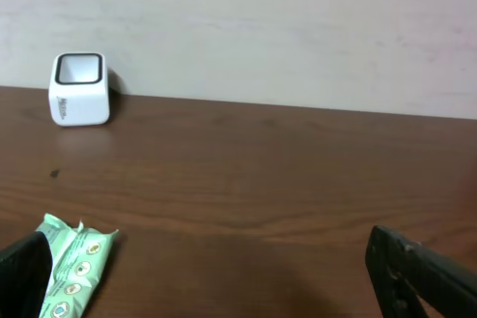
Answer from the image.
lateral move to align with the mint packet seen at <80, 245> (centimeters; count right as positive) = -11
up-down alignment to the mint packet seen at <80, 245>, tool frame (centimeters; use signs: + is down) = 12
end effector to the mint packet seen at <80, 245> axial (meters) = 0.13
